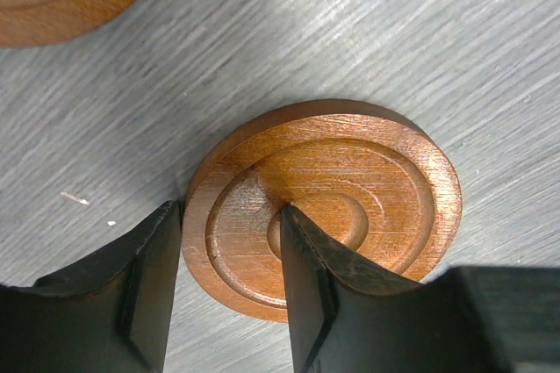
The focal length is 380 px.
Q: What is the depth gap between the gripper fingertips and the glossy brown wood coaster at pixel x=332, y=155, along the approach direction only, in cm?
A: For the fingertips to be even with the glossy brown wood coaster at pixel x=332, y=155, the arm must advance 0.5 cm.
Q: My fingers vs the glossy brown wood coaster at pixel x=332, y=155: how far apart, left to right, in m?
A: In the left-right direction, the glossy brown wood coaster at pixel x=332, y=155 is displaced from the claw by 0.036 m to the right.
